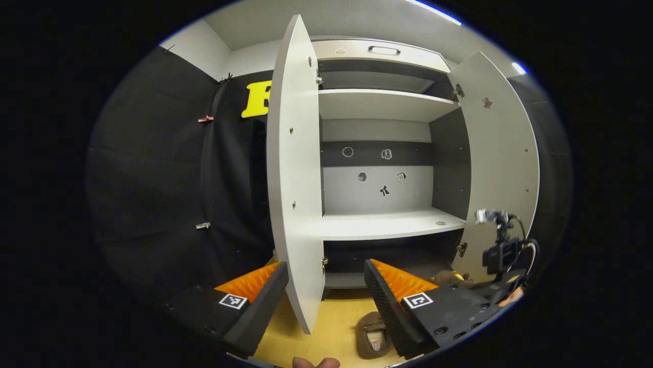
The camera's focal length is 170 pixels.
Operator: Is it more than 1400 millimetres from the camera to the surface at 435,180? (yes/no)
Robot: No
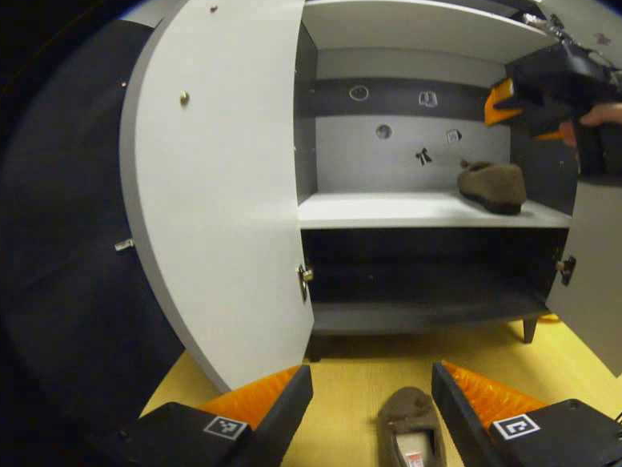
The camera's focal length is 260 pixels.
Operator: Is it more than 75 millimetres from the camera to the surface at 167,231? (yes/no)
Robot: Yes
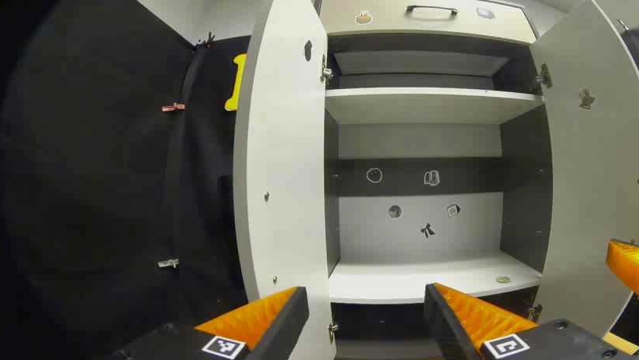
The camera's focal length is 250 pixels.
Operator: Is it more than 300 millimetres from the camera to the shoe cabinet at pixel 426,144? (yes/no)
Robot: Yes
